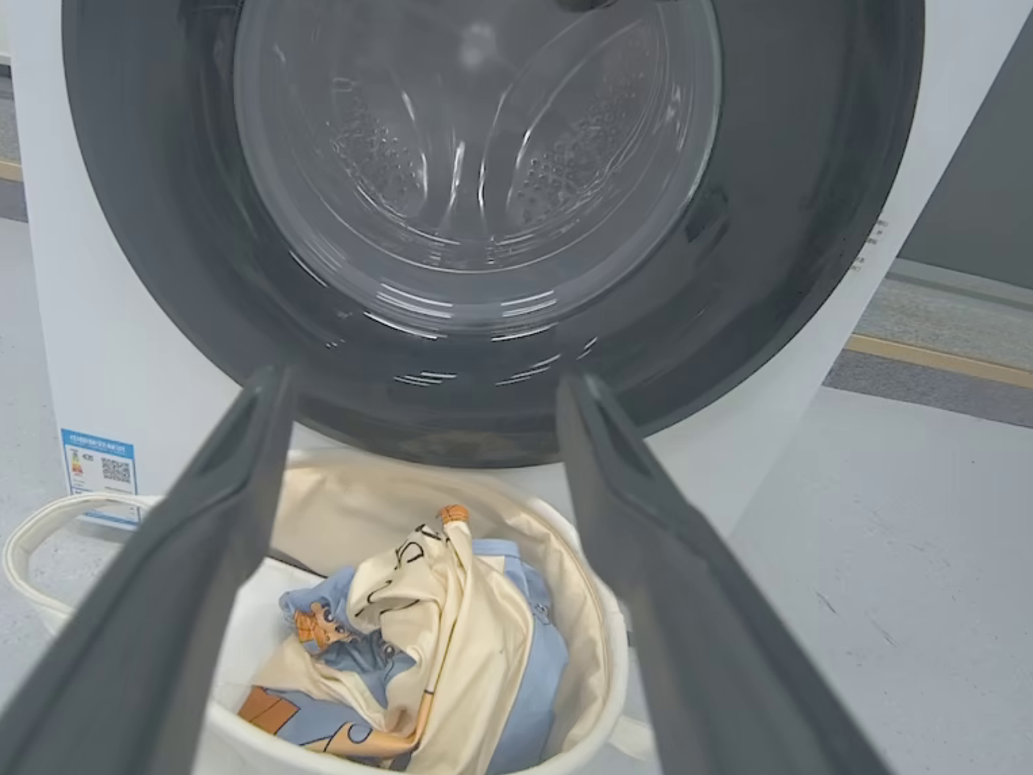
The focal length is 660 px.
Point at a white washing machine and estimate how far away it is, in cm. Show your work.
Position in the image: (495, 112)
Edges: (26, 188), (932, 188)
Size in pixels = 932 − 26 = 906 px
True size ≈ 62.6 cm
Distance from the camera = focal length × true size ÷ size in pixels = 660 × 62.6 ÷ 906 = 45.6 cm
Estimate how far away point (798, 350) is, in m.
0.485
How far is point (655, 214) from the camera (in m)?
0.445
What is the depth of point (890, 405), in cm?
122.1
